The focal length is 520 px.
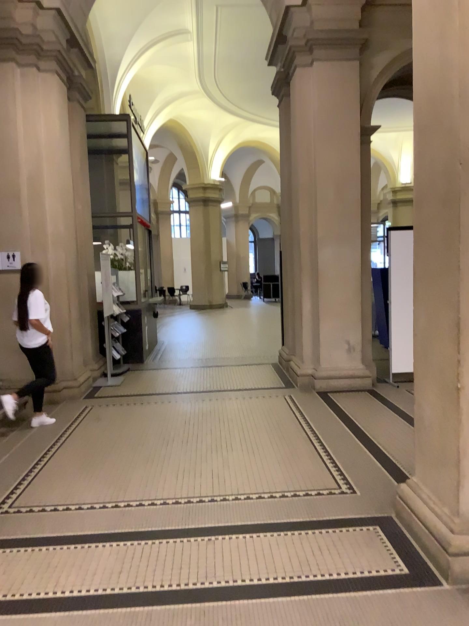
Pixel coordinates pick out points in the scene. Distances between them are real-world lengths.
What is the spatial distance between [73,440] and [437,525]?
3.25m

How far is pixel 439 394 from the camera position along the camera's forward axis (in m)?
2.72

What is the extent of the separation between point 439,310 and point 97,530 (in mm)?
2342

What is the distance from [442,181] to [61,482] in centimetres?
326

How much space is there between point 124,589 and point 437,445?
1738 millimetres

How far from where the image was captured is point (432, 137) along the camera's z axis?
101 inches

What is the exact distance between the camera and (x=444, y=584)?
2488 millimetres

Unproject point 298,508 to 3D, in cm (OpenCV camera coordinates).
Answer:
(40, 125, 331)

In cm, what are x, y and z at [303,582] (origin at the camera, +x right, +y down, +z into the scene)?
(33, 133, 255)

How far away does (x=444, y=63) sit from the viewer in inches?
96.3

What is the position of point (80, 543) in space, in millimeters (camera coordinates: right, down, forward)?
(-889, 1328, 2982)

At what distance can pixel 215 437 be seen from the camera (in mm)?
4684

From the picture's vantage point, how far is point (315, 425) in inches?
193

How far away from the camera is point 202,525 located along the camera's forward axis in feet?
10.3

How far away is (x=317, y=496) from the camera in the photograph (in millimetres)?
3477

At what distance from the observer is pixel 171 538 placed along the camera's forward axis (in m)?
3.01

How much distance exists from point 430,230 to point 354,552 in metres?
1.76
